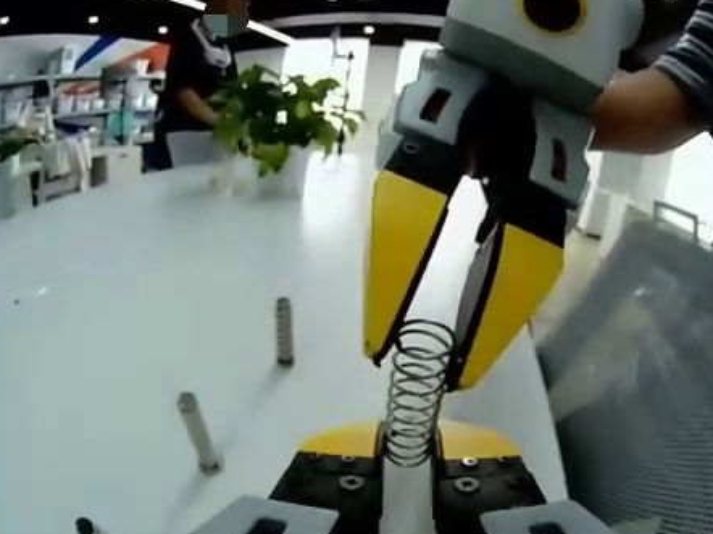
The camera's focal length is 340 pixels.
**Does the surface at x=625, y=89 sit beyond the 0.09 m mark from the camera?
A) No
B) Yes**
B

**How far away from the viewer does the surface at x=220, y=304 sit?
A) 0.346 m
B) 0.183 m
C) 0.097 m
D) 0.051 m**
A

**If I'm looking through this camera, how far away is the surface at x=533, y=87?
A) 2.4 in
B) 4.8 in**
B

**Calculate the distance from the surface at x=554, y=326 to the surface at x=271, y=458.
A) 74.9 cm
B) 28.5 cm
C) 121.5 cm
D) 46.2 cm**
B

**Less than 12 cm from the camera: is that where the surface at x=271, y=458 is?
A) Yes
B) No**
B

